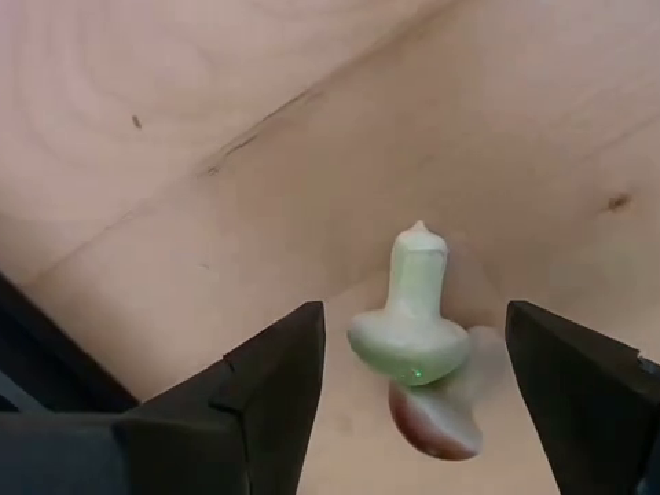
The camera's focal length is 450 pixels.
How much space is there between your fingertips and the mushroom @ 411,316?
roughly 0.6 cm
